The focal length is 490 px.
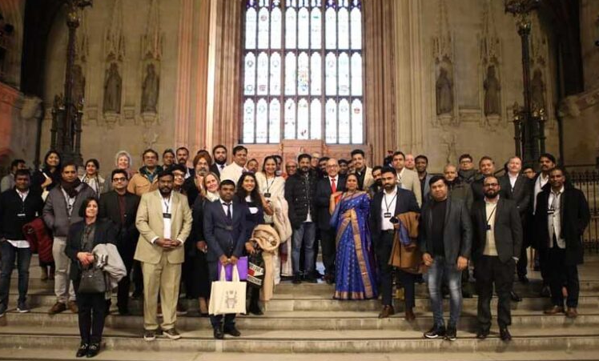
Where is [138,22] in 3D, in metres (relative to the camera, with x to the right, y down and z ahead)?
(-5.57, -5.50, 17.11)

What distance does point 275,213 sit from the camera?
6788mm

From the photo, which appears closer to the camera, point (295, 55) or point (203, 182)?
point (203, 182)

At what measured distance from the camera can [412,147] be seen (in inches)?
652

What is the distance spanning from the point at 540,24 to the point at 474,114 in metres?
4.28

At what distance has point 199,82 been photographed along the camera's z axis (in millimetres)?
17259

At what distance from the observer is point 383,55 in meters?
19.8

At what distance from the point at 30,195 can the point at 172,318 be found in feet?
8.00

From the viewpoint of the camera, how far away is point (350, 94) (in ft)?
68.2

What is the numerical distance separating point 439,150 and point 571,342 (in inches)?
450

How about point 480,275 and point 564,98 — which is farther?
point 564,98

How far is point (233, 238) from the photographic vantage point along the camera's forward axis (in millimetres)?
5572

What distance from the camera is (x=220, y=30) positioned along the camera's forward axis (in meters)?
19.6

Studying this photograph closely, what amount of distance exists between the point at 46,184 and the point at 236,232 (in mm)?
2803

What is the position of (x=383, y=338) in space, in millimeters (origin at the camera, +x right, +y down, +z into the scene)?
(927, 1739, 5402)

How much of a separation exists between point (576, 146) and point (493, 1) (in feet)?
18.6

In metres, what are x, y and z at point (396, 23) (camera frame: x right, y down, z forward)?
(3.43, -5.53, 17.31)

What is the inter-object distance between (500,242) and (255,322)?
2.97 meters

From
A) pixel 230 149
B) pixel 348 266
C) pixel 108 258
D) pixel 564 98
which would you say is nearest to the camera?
pixel 108 258

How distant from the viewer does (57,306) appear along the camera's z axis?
19.5 feet

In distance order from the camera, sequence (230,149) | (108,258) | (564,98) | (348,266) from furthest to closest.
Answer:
(230,149) > (564,98) > (348,266) > (108,258)

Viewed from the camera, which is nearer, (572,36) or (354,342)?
(354,342)

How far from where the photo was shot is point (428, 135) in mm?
16475
